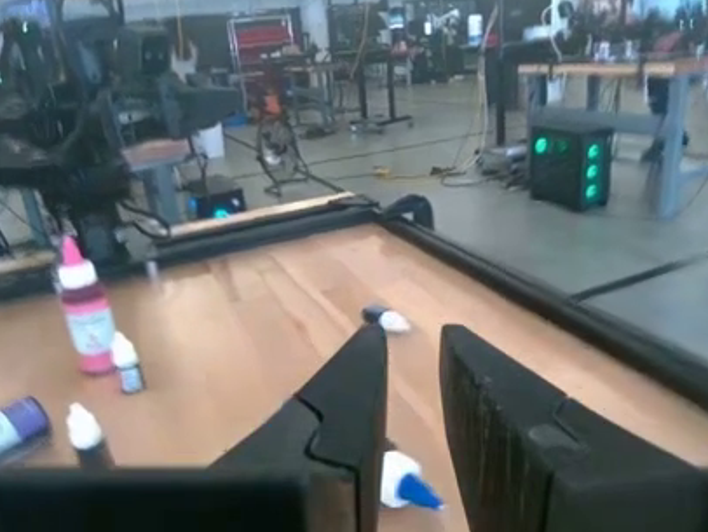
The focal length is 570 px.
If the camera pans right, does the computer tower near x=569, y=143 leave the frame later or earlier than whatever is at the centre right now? Later.
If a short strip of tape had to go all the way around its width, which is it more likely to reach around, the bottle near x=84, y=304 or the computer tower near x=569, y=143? The bottle.
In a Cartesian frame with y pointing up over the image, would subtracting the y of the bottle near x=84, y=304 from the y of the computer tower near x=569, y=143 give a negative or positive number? Positive.
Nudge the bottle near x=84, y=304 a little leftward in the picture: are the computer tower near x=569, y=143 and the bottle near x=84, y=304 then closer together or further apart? Further apart.
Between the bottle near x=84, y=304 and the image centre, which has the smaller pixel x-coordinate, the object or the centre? The object.
